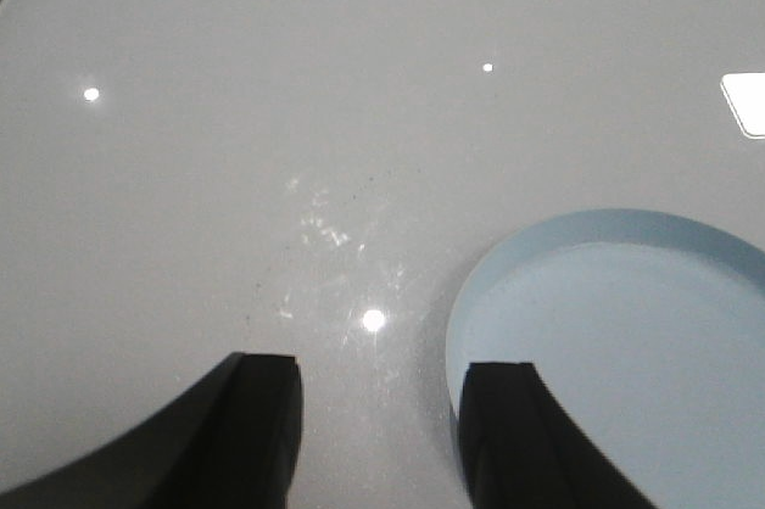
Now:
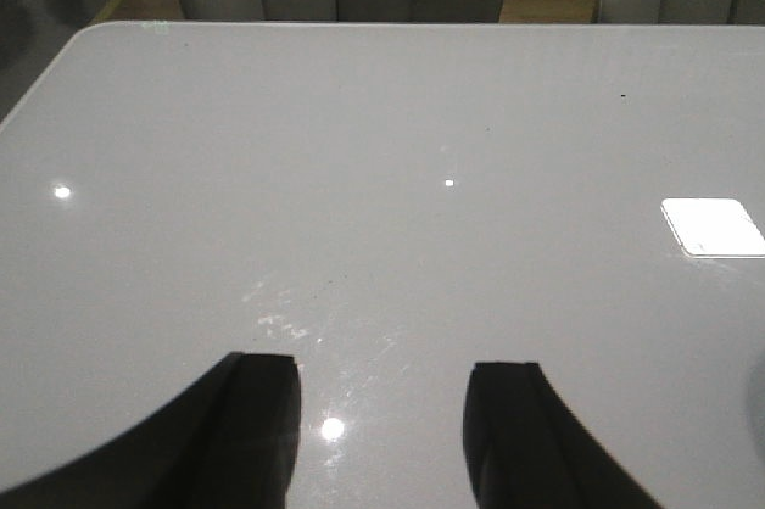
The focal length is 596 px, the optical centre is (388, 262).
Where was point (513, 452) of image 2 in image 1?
on the gripper
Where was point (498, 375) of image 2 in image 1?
on the gripper
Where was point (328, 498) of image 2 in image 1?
[381, 424]
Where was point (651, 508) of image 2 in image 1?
on the gripper
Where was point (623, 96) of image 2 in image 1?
out of view
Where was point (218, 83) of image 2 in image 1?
out of view
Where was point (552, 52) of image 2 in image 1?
out of view
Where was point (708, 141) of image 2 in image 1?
out of view
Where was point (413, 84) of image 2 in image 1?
out of view
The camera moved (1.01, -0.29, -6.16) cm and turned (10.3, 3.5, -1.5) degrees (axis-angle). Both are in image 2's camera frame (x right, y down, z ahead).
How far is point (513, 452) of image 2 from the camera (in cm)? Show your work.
Same point in image 1: it moves with the camera, so can't triangulate
Depth ≈ 8.8 cm
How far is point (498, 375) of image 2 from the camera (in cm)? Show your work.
Same point in image 1: it moves with the camera, so can't triangulate
Depth ≈ 10.8 cm
